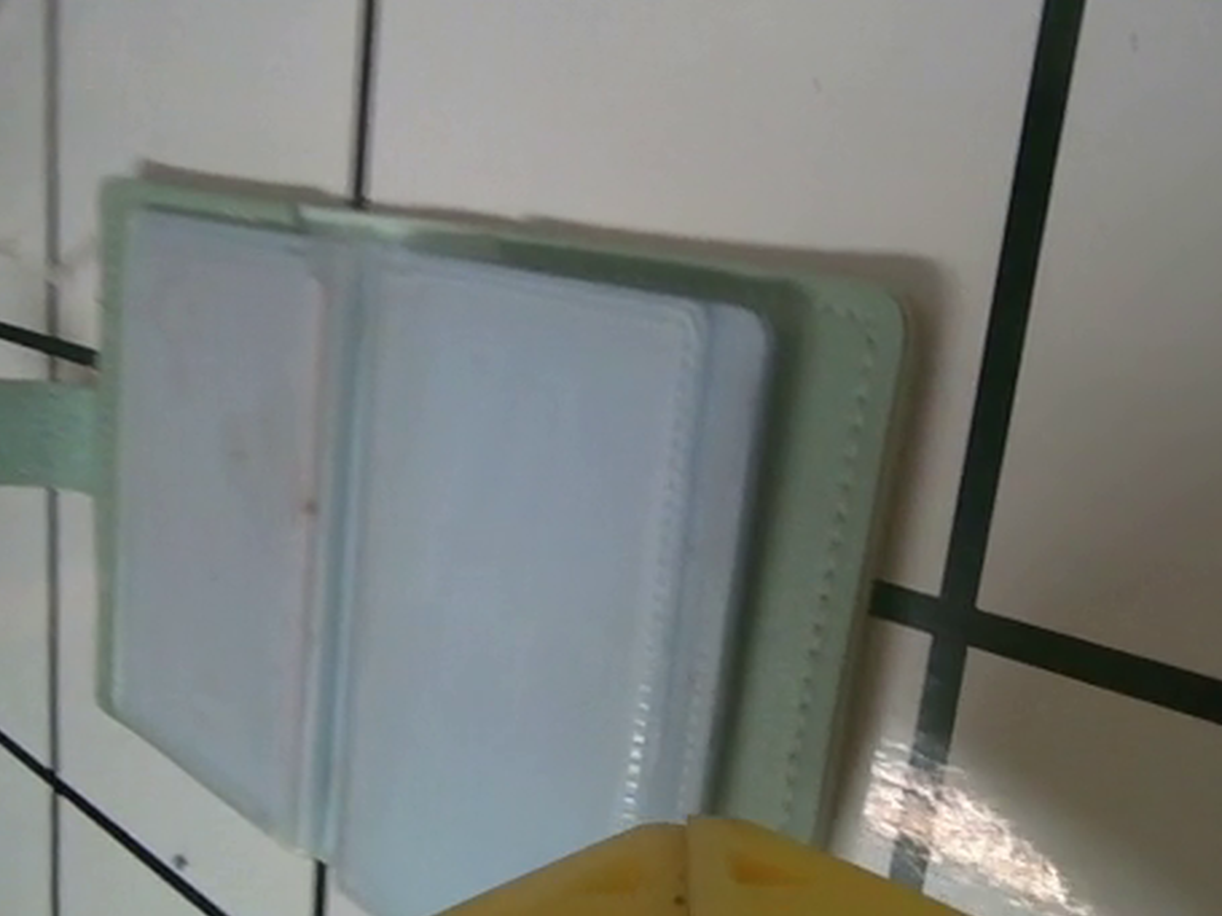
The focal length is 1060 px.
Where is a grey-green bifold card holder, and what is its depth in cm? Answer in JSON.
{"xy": [490, 517], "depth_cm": 13.7}
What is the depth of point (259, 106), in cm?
16.8
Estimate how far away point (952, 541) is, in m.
0.106
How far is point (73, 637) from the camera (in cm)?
22.8
